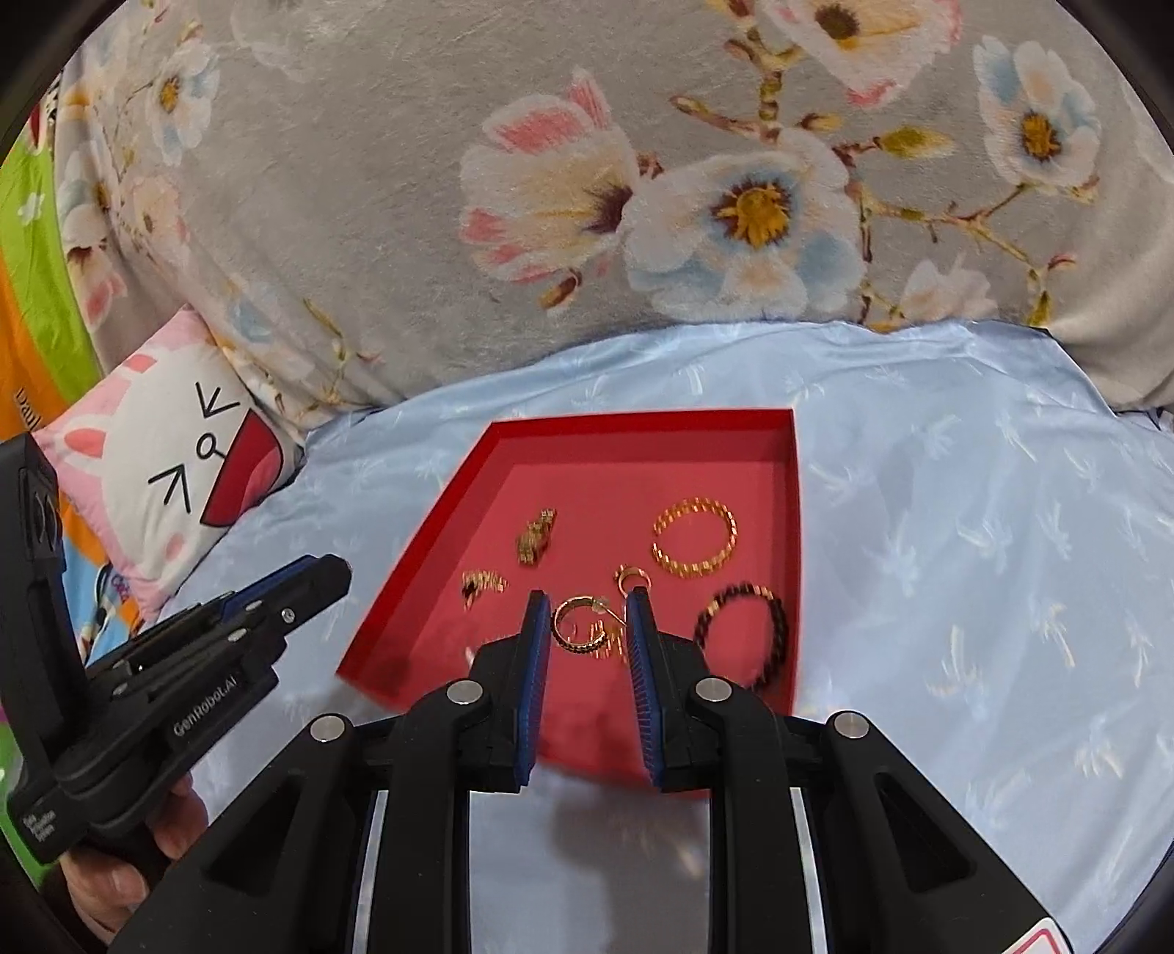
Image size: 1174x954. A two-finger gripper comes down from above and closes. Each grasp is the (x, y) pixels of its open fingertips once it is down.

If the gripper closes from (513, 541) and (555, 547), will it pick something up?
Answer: Yes

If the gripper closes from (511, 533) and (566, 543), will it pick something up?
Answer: Yes

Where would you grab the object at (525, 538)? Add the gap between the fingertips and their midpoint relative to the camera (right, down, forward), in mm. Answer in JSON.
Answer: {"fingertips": [[510, 548], [560, 536]], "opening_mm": 38, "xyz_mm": [-40, 35, 325]}

